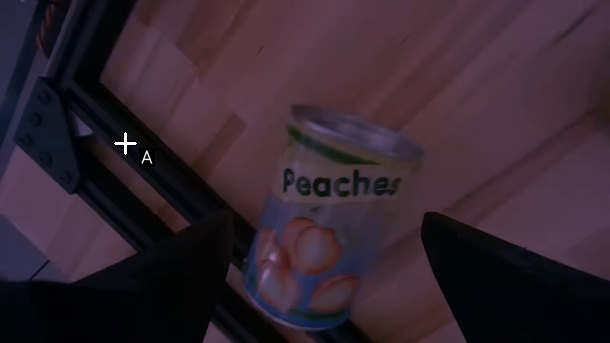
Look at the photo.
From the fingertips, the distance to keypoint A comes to 0.15 metres.
